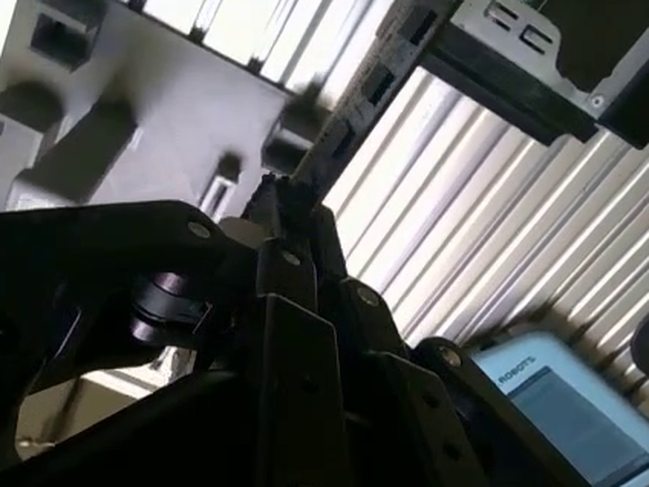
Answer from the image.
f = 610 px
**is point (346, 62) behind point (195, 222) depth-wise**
Yes.

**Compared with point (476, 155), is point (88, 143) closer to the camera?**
Yes.

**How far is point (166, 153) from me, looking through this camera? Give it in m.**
0.390

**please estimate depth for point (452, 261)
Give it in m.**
0.450

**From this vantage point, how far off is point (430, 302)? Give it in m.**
0.468

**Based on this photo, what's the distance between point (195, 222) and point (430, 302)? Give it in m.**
0.377

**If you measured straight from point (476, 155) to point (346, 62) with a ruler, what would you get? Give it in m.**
0.108

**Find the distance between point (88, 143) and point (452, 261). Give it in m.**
0.265

